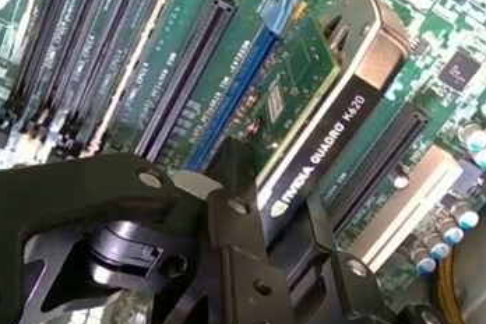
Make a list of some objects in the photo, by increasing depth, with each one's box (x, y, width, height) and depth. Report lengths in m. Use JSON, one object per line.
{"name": "black RAM slot", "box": [328, 103, 102, 130], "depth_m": 0.203}
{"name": "cylindrical capacitor", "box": [392, 166, 19, 24], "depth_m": 0.213}
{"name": "cylindrical capacitor", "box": [450, 201, 29, 29], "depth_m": 0.224}
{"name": "cylindrical capacitor", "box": [437, 218, 28, 26], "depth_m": 0.228}
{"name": "cylindrical capacitor", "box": [423, 233, 28, 27], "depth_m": 0.232}
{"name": "cylindrical capacitor", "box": [411, 246, 26, 29], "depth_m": 0.236}

